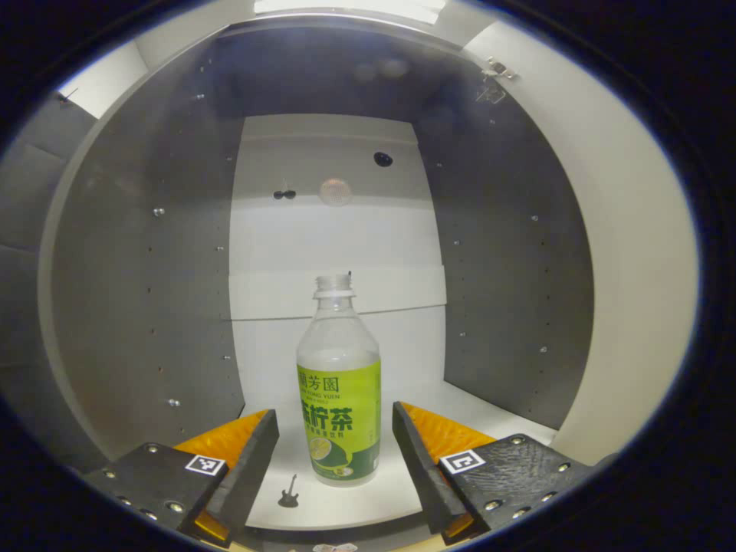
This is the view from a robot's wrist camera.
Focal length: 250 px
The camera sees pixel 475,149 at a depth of 304 millimetres.
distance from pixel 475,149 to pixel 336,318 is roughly 344 millimetres
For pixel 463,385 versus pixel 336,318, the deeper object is pixel 463,385.
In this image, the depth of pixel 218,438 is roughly 82 millimetres.
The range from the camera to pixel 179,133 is 139 millimetres.
